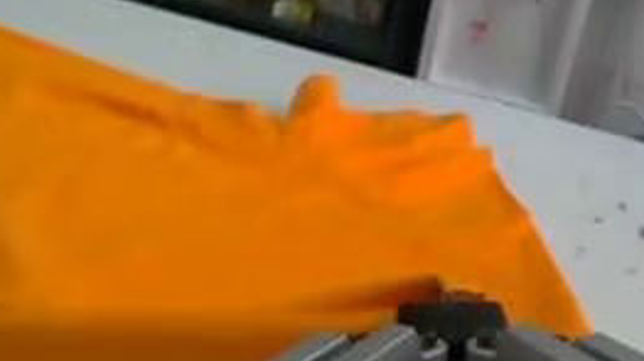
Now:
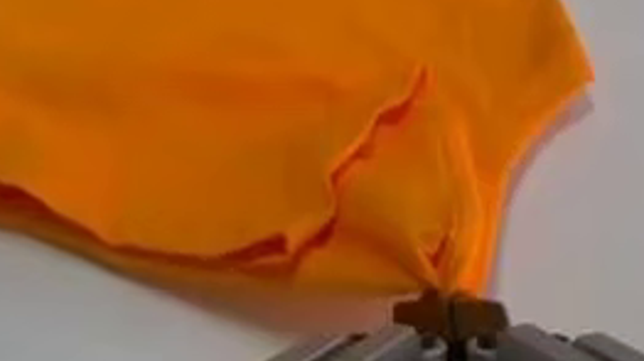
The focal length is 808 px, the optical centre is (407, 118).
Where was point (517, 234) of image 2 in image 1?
out of view
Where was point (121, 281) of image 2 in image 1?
out of view
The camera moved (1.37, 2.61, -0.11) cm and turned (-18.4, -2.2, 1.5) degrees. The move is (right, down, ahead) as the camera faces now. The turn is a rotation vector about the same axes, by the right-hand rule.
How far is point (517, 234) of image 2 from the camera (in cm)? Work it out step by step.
In image 1: out of view, so can't triangulate
Depth ≈ 29.1 cm
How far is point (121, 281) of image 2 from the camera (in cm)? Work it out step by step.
In image 1: out of view, so can't triangulate
Depth ≈ 25.2 cm
